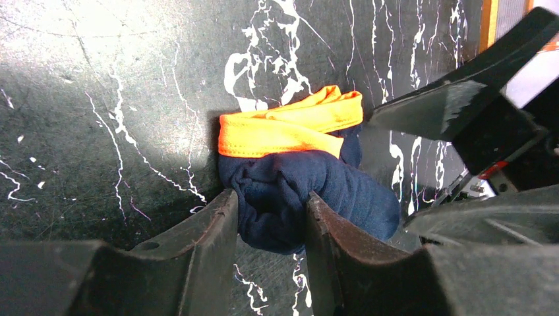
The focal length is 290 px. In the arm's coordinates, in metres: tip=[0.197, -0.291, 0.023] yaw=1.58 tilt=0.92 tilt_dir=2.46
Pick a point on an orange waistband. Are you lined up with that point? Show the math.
Orange waistband: pixel (290, 128)
Where the gripper would land, going straight down: (252, 187)
Gap right in the image ≈ 0.009 m
Gap up in the image ≈ 0.035 m
Image right, in the arm's axes = (cos(yaw), sin(yaw)) = (cos(1.58), sin(1.58)) = (-0.009, 1.000)
Image up, in the arm's axes = (-sin(yaw), cos(yaw)) = (-1.000, -0.009)
Move = gap right × image right + gap up × image up = 0.009 × (-0.009, 1.000) + 0.035 × (-1.000, -0.009) = (-0.035, 0.009) m
Target = tip + move = (0.197, -0.291) + (-0.035, 0.009) = (0.162, -0.282) m
Distance to move = √((-0.035)² + 0.009²) = 0.036 m
Lined up (within 0.02 m)? 0.036 ≥ 0.02, so no
